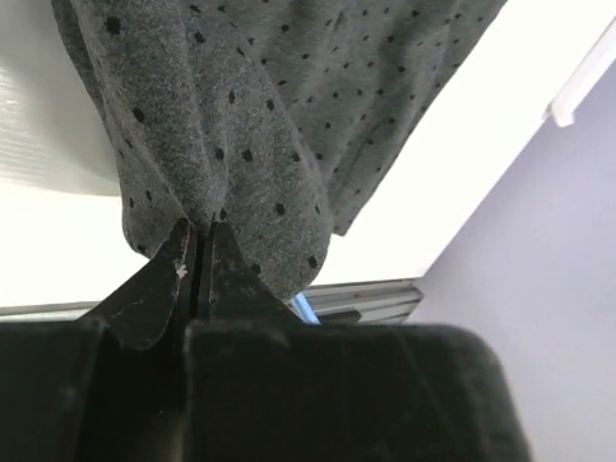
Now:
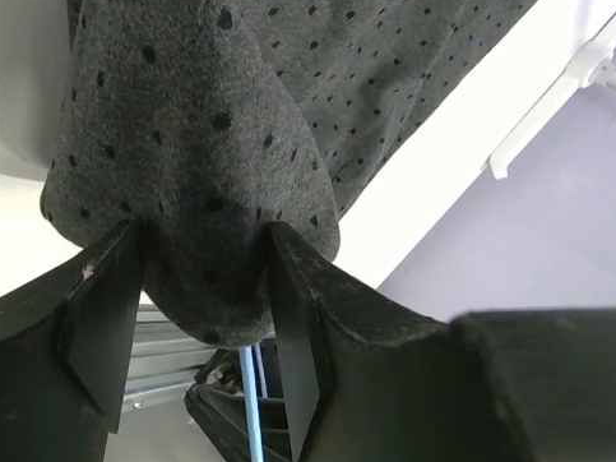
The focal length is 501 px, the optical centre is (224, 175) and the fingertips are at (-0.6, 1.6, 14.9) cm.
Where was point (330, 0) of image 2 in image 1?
out of view
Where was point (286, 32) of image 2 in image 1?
[249, 26]
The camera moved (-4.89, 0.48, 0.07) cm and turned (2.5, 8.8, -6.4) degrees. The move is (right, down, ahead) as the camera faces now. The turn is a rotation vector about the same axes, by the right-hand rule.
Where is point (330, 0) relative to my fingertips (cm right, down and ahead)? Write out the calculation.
Same point in image 1: out of view, so can't triangulate
Depth ~ 22.1 cm
Right of the camera = (x - centre x) * depth / focal length = (330 - 224) * 22.1 / 501 = 4.7 cm
Down from the camera = (y - centre y) * depth / focal length = (0 - 175) * 22.1 / 501 = -7.7 cm
From the fingertips = (right, down, depth) - fingertips = (4.7, -7.7, 22.1) - (-0.6, 1.6, 14.9) = (5.3, -9.3, 7.2) cm
Would the fingertips close on that exact spot? no
